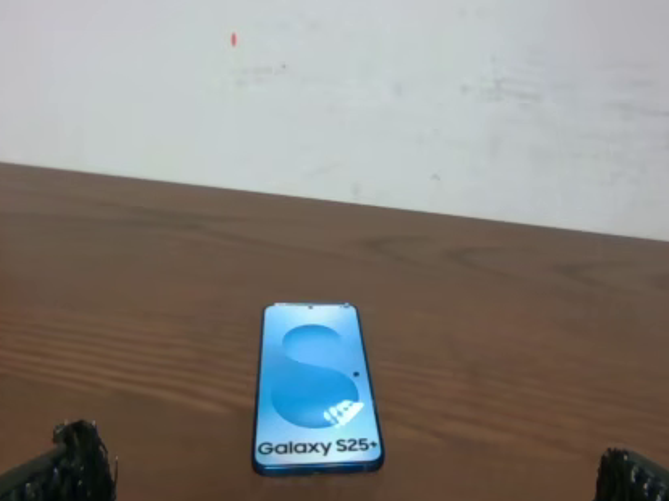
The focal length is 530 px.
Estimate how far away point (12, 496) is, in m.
0.075
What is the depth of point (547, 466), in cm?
31.1
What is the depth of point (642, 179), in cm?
58.1
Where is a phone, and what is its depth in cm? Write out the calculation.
Pixel: (315, 426)
Edges: (258, 389), (371, 389)
Span in pixels = 371 - 258 = 113 px
Actual span ≈ 7.2 cm
Depth = focal length · actual span / span in pixels = 530 · 7.2 / 113 = 33.8 cm
